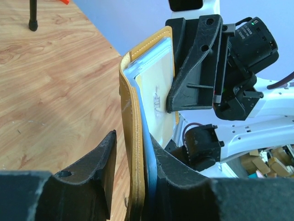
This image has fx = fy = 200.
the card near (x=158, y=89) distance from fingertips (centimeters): 4
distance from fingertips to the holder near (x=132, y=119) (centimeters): 5
